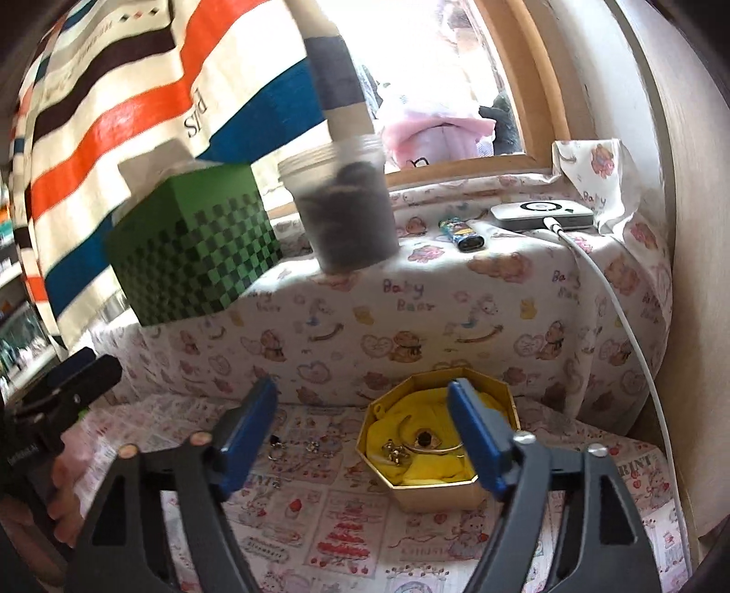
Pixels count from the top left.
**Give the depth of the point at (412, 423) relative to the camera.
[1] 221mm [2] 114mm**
1

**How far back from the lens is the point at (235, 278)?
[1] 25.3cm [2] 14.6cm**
1

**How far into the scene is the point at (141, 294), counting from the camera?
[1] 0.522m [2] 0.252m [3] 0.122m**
2

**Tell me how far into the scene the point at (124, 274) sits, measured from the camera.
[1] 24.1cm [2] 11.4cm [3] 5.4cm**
1

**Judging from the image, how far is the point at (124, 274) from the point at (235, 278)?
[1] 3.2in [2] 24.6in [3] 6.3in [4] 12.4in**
3

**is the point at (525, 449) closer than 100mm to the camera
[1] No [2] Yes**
2

